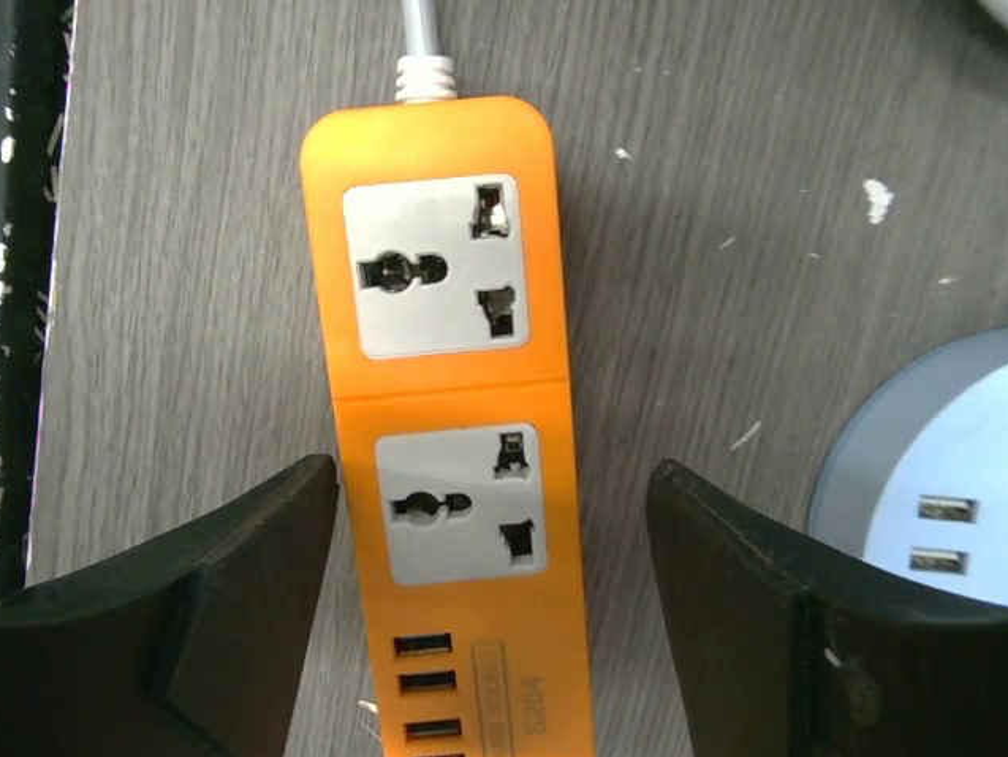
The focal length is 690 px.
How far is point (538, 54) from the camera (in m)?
0.15
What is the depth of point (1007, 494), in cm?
14.7
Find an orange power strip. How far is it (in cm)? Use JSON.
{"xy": [431, 197], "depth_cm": 13.0}
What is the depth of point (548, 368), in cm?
13.8
